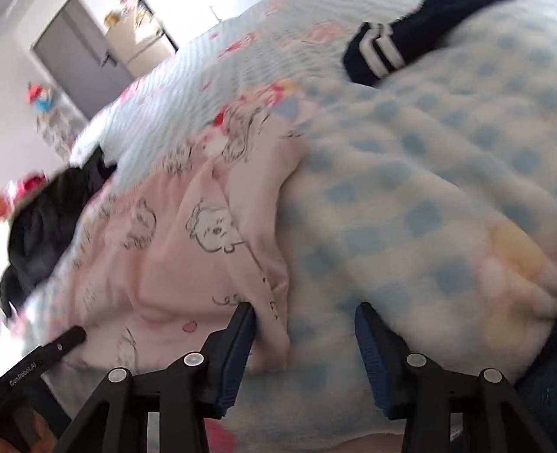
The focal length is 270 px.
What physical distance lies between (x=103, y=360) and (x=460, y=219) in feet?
0.82

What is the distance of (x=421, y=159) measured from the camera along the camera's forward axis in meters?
0.13

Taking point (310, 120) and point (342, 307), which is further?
point (310, 120)

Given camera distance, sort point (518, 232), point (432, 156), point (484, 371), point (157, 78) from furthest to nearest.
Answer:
1. point (157, 78)
2. point (432, 156)
3. point (518, 232)
4. point (484, 371)

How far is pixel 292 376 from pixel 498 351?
0.306ft

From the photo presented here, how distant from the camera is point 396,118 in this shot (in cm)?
15.7

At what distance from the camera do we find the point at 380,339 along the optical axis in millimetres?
83

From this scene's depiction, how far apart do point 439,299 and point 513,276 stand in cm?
3.7

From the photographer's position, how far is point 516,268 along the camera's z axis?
7.9 centimetres

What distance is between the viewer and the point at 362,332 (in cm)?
9.5

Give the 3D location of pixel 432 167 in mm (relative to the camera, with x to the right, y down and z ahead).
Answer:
(82, -33, 125)

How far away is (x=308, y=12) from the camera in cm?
64.5

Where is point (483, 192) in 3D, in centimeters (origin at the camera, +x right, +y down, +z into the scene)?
(10.1, -1.8, 10.4)

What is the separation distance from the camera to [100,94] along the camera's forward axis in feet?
7.46

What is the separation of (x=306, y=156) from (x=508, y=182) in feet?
0.39

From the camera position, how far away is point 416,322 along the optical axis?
0.302ft

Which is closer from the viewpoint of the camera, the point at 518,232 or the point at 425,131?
the point at 518,232

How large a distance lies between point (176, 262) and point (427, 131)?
170mm

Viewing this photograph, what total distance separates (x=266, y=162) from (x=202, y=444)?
0.450 feet

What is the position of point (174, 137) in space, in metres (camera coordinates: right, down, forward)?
(-0.161, -0.136, 0.373)

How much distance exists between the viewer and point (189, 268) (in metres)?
0.14

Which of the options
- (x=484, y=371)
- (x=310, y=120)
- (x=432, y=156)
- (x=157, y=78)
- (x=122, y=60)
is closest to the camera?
(x=484, y=371)

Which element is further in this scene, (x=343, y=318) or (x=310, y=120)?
(x=310, y=120)
